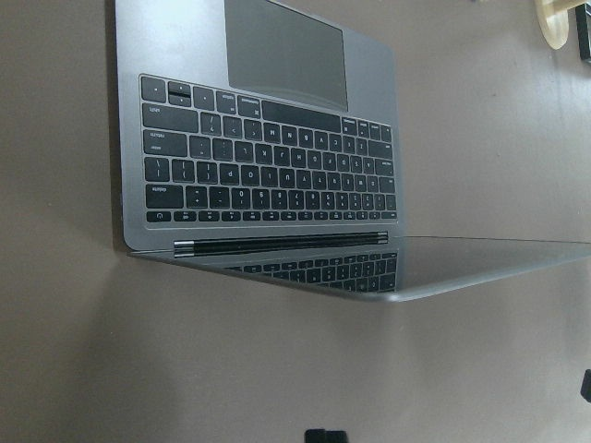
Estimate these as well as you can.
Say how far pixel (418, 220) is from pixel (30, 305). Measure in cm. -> 39.8
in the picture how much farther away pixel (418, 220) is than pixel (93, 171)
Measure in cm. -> 23.1
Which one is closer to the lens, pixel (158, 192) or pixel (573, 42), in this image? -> pixel (158, 192)
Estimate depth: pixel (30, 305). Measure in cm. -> 24.8
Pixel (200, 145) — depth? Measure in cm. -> 31.7
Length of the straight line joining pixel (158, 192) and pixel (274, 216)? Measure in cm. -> 10.0
